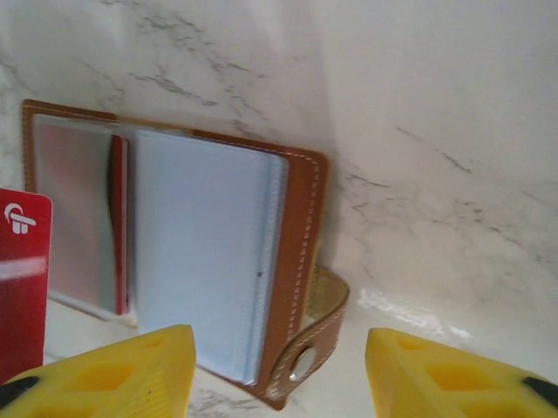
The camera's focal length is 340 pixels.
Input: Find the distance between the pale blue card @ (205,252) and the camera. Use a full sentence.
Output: From the look of it, the pale blue card @ (205,252) is 133mm from the camera.
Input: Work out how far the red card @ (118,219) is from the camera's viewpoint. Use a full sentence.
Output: From the viewpoint of this photo, the red card @ (118,219) is 151mm away.
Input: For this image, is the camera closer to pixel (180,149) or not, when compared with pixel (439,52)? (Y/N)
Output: N.
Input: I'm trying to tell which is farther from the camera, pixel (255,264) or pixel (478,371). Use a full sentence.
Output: Of pixel (255,264) and pixel (478,371), the camera is farther from pixel (255,264).
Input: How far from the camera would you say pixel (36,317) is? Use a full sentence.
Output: The distance from the camera to pixel (36,317) comes out to 123mm.
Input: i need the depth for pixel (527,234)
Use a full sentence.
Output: The depth of pixel (527,234) is 97mm.
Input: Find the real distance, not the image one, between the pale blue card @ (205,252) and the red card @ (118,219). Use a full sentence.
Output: The vector from the pale blue card @ (205,252) to the red card @ (118,219) has a length of 47mm.
